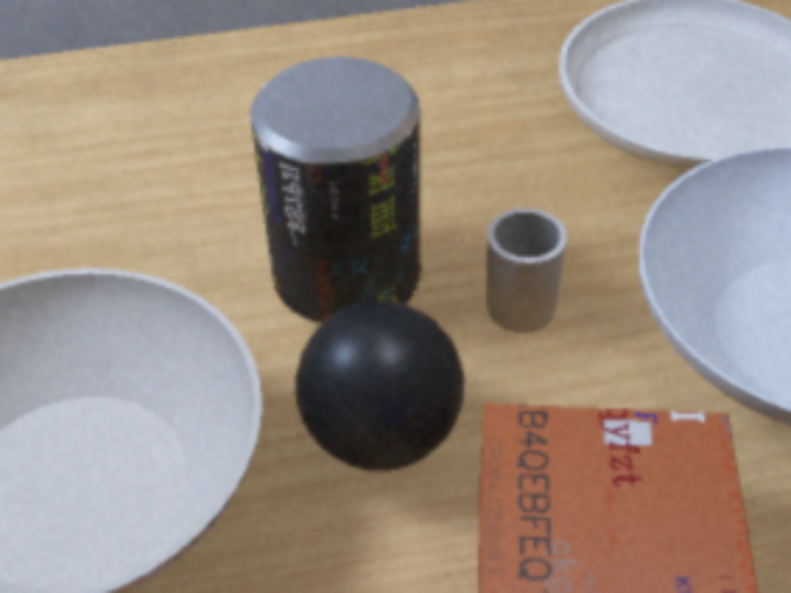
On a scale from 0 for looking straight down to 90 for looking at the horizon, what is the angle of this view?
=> 43 degrees
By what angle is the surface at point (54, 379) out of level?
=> 43 degrees
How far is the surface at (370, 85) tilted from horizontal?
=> 0 degrees
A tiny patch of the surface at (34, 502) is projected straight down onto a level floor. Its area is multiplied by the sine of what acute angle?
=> 90 degrees
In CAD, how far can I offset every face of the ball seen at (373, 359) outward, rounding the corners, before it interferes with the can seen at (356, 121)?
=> 0.027 m
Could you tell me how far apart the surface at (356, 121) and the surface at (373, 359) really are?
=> 0.106 m
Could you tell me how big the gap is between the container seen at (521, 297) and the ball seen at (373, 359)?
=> 0.048 m
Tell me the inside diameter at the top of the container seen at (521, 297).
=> 0.030 m
